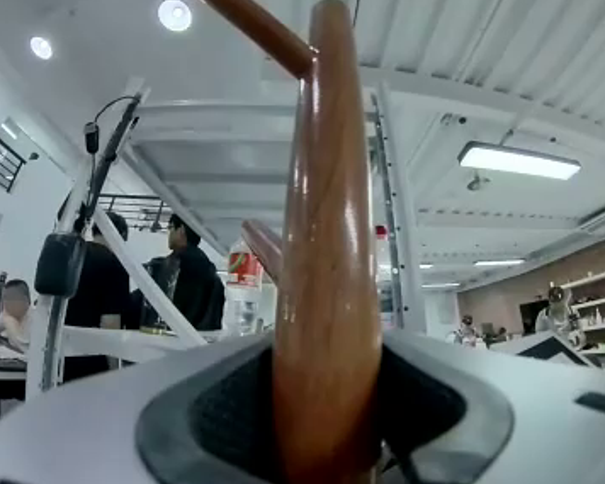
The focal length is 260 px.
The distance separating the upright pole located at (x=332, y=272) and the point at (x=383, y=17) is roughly 1.57 meters.
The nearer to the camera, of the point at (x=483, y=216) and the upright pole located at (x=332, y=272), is the upright pole located at (x=332, y=272).
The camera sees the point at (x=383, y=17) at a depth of 1.02 meters.
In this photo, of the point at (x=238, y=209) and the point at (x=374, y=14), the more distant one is the point at (x=374, y=14).
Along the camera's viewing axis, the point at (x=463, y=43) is 1.06 meters out.
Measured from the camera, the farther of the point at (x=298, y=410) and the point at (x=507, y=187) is the point at (x=507, y=187).
